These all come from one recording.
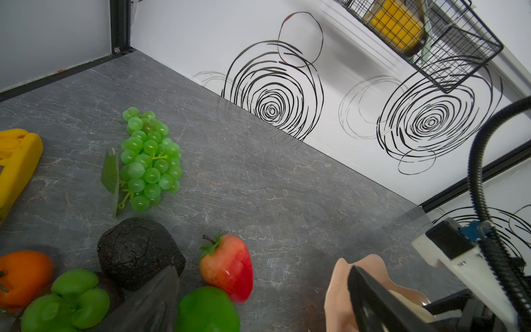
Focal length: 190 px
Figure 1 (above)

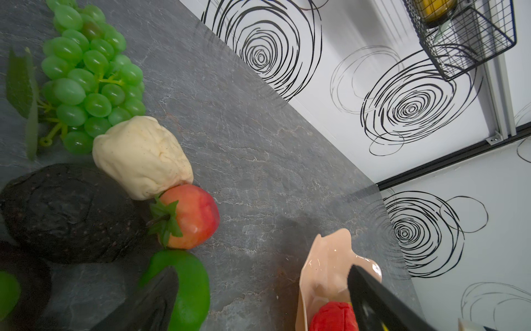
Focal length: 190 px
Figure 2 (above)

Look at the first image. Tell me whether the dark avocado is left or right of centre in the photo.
left
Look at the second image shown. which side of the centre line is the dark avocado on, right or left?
left
